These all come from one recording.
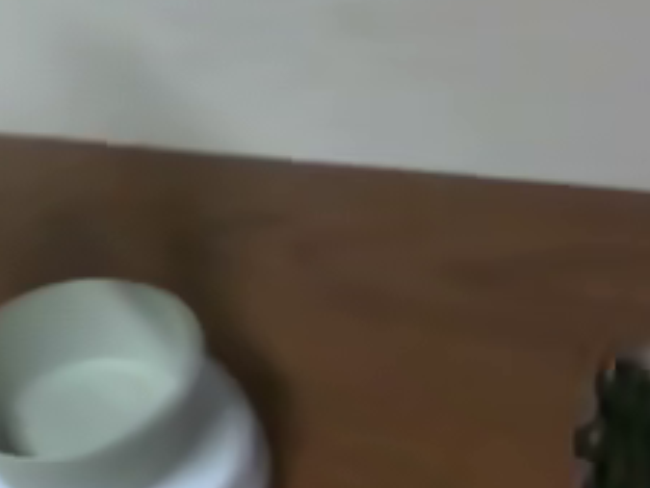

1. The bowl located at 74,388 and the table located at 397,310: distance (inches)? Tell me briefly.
Best guess: 7.5 inches.
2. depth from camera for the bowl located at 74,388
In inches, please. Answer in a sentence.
I'd estimate 18.3 inches.
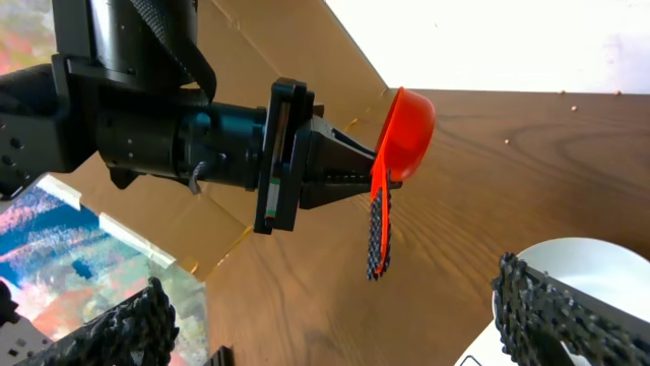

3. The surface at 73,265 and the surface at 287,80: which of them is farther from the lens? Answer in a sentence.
The surface at 73,265 is the farther one.
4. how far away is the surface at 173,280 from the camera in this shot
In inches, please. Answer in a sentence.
It's about 38.2 inches away.
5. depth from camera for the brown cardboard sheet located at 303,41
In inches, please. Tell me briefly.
Around 35.6 inches.
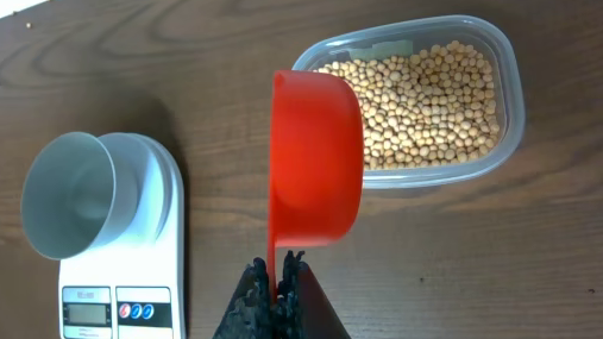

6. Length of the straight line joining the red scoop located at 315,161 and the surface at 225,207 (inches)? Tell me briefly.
12.0 inches or so.
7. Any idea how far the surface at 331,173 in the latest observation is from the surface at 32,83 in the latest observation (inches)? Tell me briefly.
Around 22.7 inches, point to point.
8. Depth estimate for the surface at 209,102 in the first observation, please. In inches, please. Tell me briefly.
Roughly 27.8 inches from the viewpoint.
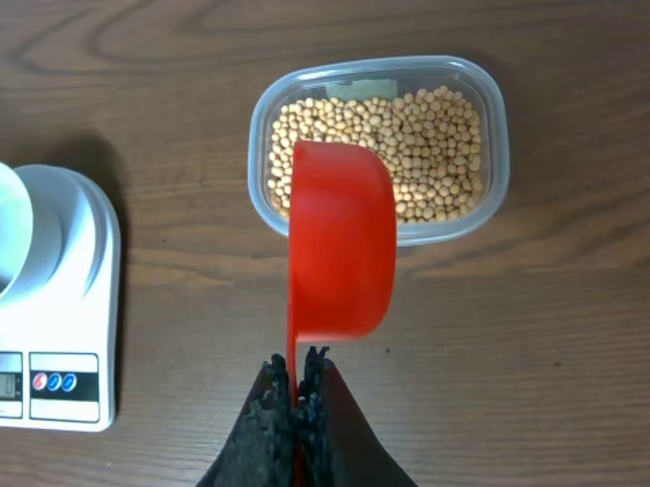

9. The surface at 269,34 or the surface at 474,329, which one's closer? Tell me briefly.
Closer: the surface at 474,329
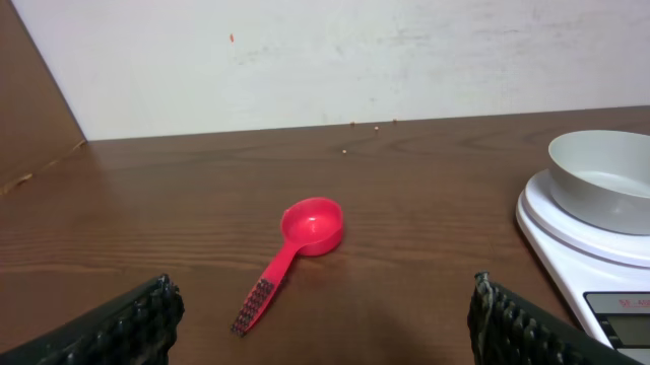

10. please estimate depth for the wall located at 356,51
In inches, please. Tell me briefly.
Approximately 21.4 inches.
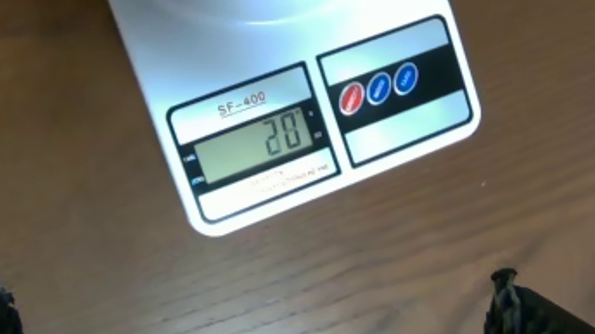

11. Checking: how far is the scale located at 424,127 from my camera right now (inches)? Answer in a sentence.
It's 10.9 inches away.
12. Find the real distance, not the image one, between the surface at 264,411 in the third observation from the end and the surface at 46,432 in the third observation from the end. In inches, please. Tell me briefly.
Roughly 14.9 inches in a straight line.
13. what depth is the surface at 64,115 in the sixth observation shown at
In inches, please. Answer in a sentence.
It's 9.9 inches away.
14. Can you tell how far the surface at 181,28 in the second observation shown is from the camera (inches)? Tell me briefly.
Approximately 7.0 inches.
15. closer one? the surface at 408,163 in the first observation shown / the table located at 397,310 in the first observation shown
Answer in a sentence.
The closer one is the table located at 397,310 in the first observation shown.
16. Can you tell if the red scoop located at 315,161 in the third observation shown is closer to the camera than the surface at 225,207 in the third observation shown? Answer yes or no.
yes
